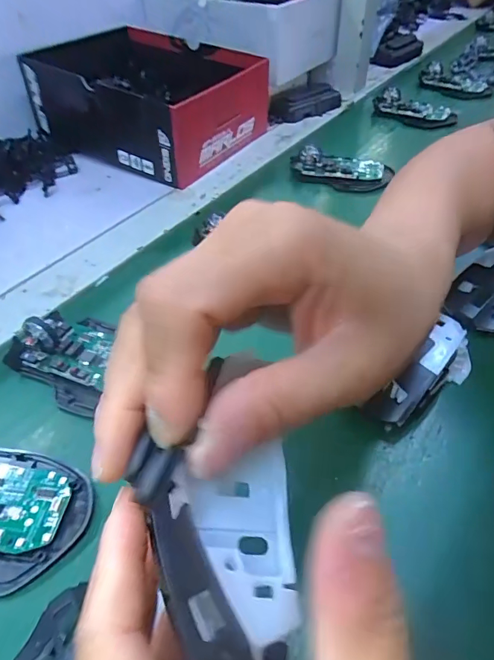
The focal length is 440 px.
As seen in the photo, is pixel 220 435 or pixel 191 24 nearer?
pixel 220 435

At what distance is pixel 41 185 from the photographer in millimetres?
514

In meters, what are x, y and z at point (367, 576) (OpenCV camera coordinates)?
(0.027, 0.056, 0.099)

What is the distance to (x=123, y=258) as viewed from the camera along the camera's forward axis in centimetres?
41.8

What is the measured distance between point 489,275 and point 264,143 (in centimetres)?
35.9

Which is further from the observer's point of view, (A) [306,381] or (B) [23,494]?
(B) [23,494]

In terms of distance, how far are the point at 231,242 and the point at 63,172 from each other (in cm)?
51.1

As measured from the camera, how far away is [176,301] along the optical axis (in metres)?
0.101

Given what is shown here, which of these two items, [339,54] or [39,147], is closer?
[39,147]

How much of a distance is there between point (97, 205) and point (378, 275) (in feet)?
1.430

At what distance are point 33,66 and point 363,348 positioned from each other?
56.6 cm

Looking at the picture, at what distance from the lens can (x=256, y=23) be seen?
0.582m

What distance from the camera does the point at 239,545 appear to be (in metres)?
0.118

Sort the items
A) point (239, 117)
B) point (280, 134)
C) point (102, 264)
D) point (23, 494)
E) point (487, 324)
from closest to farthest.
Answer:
point (23, 494) < point (487, 324) < point (102, 264) < point (239, 117) < point (280, 134)

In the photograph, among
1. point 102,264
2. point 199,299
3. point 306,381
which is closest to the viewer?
point 199,299

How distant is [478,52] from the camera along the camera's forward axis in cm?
75.5

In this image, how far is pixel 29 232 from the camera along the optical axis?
1.524ft

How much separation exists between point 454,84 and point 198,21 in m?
0.388

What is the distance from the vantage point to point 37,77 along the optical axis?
1.724ft

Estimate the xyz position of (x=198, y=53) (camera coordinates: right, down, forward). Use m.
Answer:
(-0.064, -0.368, 0.592)

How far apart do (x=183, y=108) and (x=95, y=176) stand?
0.152 meters

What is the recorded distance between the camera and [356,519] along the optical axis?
105 millimetres

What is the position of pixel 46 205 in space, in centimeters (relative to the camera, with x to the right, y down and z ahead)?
(-22.3, -13.9, 49.9)
